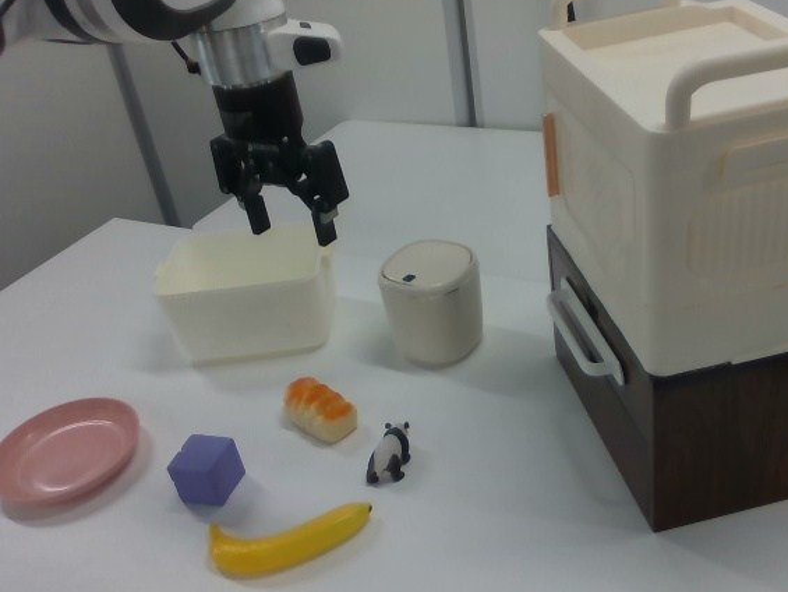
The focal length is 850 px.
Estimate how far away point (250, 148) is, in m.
0.821
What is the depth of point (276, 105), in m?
0.771
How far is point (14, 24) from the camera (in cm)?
67.4
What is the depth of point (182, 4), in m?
0.651
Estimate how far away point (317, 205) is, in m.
0.810
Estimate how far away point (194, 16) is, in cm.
66.8
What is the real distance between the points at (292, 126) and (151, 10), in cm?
17.6
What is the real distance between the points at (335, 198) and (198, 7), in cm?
21.1
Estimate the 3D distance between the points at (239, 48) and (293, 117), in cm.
8.3
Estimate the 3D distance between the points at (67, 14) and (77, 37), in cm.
3.2
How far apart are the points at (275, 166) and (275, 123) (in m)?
0.044
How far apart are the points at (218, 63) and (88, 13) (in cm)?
11.5
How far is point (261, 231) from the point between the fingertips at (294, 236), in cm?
4.4
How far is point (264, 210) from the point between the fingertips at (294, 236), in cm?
4.9
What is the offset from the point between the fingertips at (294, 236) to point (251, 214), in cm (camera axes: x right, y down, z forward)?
-4.5, -2.3, 0.4
